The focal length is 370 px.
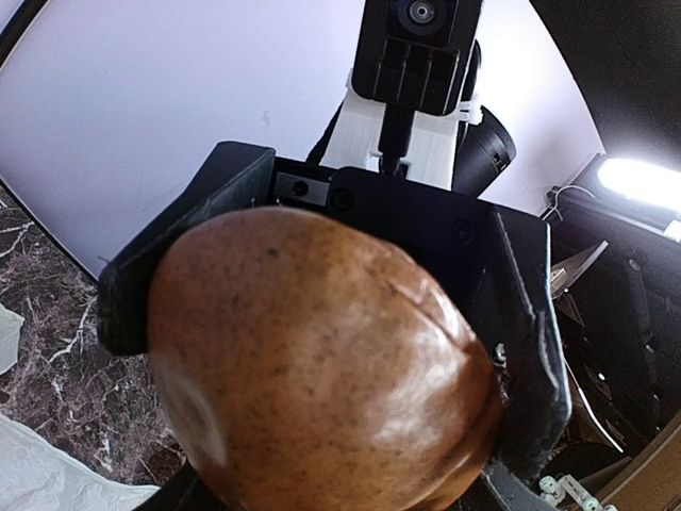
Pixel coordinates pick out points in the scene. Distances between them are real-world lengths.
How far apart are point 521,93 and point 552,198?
22.8cm

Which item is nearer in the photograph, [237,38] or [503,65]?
[237,38]

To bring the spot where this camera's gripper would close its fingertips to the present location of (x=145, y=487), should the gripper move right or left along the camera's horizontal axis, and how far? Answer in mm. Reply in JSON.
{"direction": "left", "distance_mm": 44}

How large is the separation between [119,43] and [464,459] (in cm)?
69.3

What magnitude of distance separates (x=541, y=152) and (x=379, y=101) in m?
0.677

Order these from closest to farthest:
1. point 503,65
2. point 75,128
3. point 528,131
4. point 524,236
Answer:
point 524,236
point 75,128
point 503,65
point 528,131

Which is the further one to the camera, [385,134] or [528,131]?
[528,131]

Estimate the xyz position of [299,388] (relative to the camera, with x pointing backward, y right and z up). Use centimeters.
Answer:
(-4.1, -0.4, -1.6)

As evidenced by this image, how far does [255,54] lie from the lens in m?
0.519

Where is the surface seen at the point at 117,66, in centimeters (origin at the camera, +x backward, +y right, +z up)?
(-48.6, -36.2, 32.2)

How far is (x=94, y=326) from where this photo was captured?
1.499 feet

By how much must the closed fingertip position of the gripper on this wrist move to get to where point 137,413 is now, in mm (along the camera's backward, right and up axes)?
(-320, -263, -156)

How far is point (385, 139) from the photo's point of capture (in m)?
0.120

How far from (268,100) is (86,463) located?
566 millimetres

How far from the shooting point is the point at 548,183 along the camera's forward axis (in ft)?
2.163

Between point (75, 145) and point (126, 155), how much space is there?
0.109 m

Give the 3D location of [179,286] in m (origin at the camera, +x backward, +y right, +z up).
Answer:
(-0.048, -0.021, -0.004)

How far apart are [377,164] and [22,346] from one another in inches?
17.97

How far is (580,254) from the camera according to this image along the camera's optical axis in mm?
603

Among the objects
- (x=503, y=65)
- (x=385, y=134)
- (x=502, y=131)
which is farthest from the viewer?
(x=503, y=65)

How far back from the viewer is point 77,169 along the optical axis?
20.72 inches

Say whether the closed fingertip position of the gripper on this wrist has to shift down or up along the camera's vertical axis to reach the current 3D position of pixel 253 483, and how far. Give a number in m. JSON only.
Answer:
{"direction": "up", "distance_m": 0.023}

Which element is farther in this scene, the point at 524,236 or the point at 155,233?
the point at 524,236

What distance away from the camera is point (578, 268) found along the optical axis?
1.862ft

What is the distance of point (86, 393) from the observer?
36.5 centimetres

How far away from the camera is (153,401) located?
17.85 inches

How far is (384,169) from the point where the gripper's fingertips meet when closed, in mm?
93
